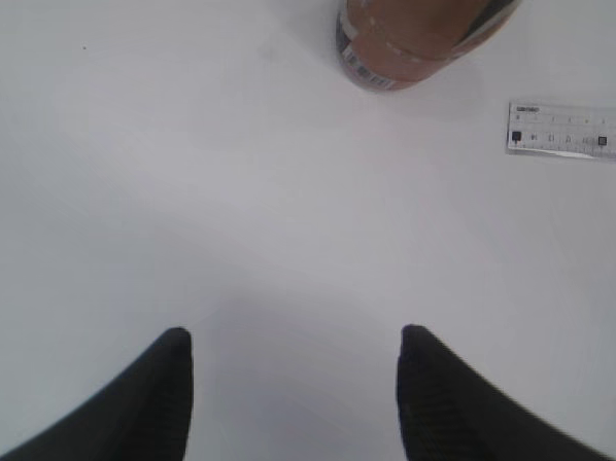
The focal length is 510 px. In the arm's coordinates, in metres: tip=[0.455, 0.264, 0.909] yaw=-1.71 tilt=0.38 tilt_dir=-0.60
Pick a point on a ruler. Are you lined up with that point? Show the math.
Ruler: at (548, 129)
Where the gripper would land: (244, 282)
Error right in the picture ≈ 0.171 m
Error up in the picture ≈ 0.085 m
Picture right, in the arm's axes = (cos(yaw), sin(yaw)) = (cos(-1.71), sin(-1.71)) = (-0.139, -0.990)
Picture up, in the arm's axes = (-sin(yaw), cos(yaw)) = (0.990, -0.139)
Move = error right × picture right + error up × picture up = 0.171 × (-0.139, -0.990) + 0.085 × (0.990, -0.139) = (0.060, -0.181) m
New position = tip + move = (0.455, 0.264) + (0.060, -0.181) = (0.515, 0.083) m
Distance to move = √(0.060² + (-0.181)²) = 0.191 m
Lined up (within 0.02 m)? 0.191 ≥ 0.02, so no
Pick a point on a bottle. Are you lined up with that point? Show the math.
Bottle: at (395, 43)
Where the gripper would land: (244, 282)
Error right in the picture ≈ 0.056 m
Error up in the picture ≈ 0.106 m
Picture right, in the arm's axes = (cos(yaw), sin(yaw)) = (cos(-1.71), sin(-1.71)) = (-0.139, -0.990)
Picture up, in the arm's axes = (-sin(yaw), cos(yaw)) = (0.990, -0.139)
Move = error right × picture right + error up × picture up = 0.056 × (-0.139, -0.990) + 0.106 × (0.990, -0.139) = (0.097, -0.070) m
New position = tip + move = (0.455, 0.264) + (0.097, -0.070) = (0.552, 0.194) m
Distance to move = √(0.097² + (-0.070)²) = 0.120 m
Lined up (within 0.02 m)? 0.120 ≥ 0.02, so no
